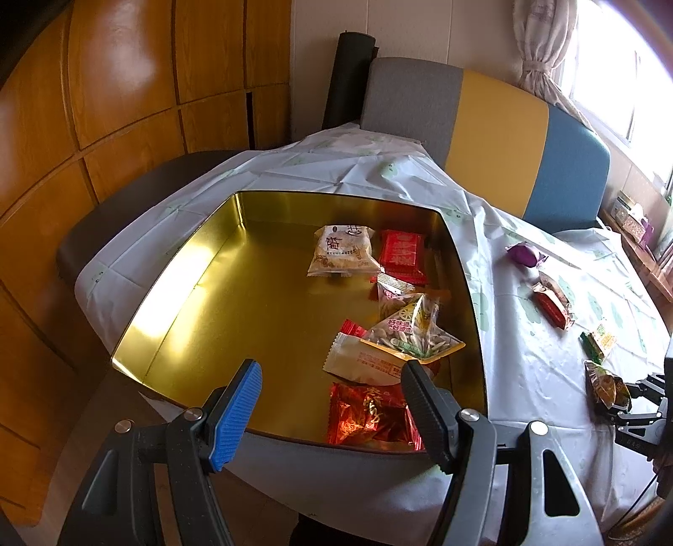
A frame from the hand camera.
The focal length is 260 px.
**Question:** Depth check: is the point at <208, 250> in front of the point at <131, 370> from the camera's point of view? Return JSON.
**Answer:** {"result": false}

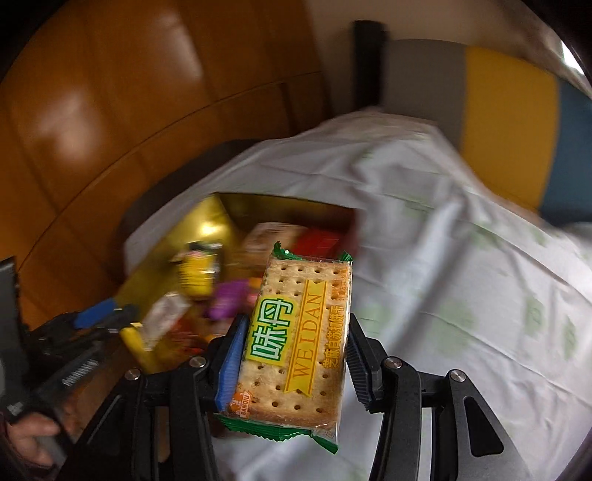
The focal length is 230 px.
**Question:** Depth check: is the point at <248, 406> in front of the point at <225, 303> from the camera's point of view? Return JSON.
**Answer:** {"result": true}

